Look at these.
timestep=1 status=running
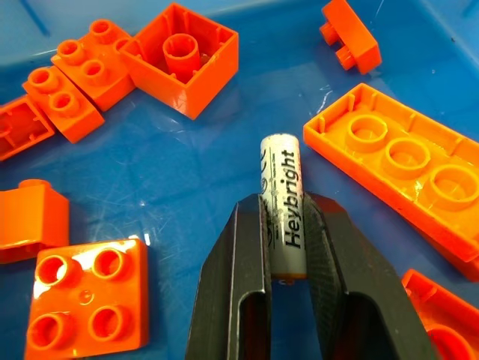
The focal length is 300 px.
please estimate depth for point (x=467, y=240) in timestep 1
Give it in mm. 84 mm
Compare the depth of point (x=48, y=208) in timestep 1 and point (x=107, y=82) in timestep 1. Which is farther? point (x=107, y=82) in timestep 1
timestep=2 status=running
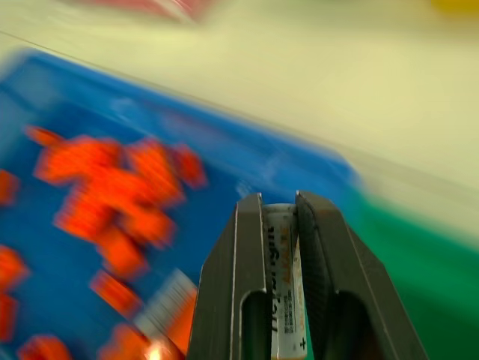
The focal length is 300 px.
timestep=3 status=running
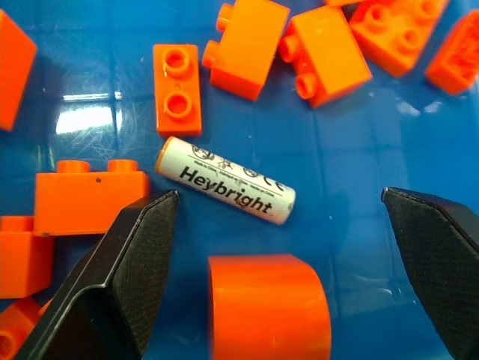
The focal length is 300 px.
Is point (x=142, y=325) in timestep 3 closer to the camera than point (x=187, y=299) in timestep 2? yep
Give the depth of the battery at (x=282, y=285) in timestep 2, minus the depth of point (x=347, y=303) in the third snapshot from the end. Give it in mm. 30 mm
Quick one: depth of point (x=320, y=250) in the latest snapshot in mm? 116 mm
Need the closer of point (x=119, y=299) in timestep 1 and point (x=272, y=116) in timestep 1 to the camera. point (x=119, y=299) in timestep 1
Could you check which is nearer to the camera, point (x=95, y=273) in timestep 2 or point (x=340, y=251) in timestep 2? point (x=340, y=251) in timestep 2
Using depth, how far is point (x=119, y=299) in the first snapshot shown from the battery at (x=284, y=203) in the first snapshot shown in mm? 57 mm
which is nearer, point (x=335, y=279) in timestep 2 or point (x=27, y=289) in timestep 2 point (x=335, y=279) in timestep 2
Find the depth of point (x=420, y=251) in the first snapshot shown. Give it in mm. 100 mm
